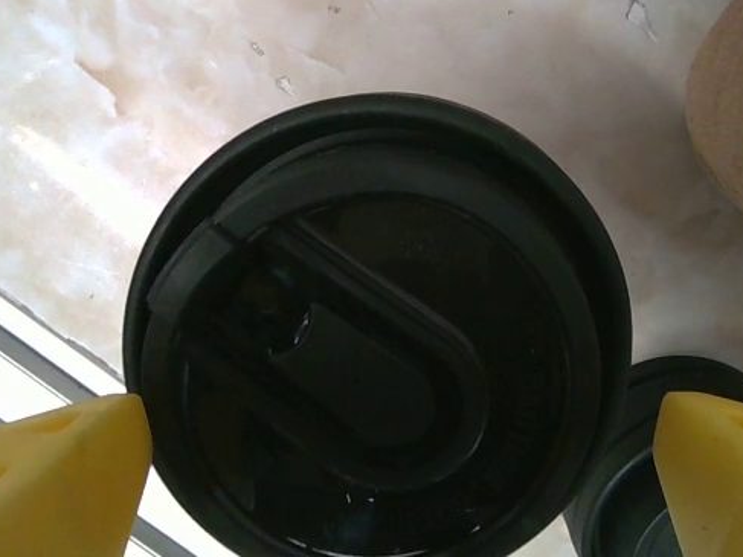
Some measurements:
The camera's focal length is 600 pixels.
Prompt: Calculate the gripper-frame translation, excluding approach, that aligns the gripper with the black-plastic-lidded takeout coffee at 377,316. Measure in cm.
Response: left by 0.4 cm / up by 1.4 cm

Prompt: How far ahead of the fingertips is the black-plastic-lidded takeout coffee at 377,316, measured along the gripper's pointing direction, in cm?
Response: 0.9 cm

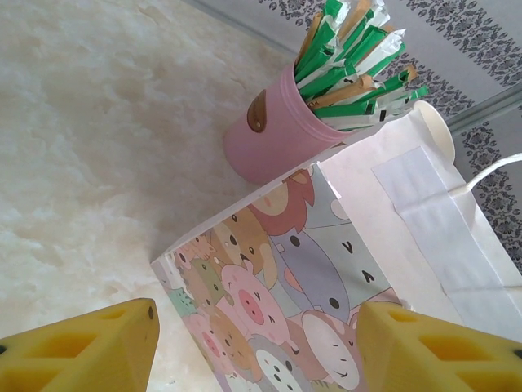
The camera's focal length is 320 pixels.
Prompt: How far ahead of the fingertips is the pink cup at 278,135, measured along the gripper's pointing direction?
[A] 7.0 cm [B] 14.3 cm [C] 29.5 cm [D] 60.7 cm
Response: [C] 29.5 cm

